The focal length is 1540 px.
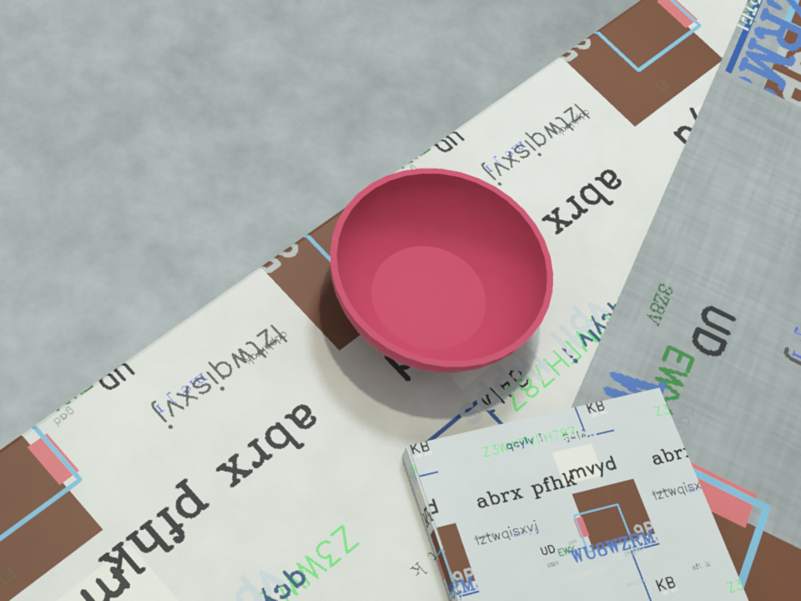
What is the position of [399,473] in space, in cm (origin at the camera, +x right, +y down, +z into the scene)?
(-0.1, 7.7, 68.4)

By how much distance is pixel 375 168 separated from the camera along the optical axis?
5.997ft

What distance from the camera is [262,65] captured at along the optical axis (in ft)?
6.128

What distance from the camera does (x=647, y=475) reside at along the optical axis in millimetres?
694

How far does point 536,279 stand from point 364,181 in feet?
3.652

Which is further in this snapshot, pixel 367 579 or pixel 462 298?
pixel 462 298

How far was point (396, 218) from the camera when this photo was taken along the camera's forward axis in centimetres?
73.2

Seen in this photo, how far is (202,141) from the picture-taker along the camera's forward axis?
1800 mm

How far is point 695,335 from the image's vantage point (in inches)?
29.43

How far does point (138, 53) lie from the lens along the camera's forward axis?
184.2 centimetres

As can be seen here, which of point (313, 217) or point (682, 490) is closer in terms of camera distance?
point (682, 490)

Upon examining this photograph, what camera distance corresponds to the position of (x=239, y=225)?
5.759 ft

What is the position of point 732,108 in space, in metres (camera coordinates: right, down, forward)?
(0.178, -0.102, 0.820)

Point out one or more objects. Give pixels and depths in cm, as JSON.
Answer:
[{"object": "bowl", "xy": [440, 270], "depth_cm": 73.4}]

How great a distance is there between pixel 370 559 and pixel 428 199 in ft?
0.579

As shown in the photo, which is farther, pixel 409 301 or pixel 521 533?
pixel 409 301

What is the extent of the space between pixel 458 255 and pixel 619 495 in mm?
140

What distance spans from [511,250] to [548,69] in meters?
0.129
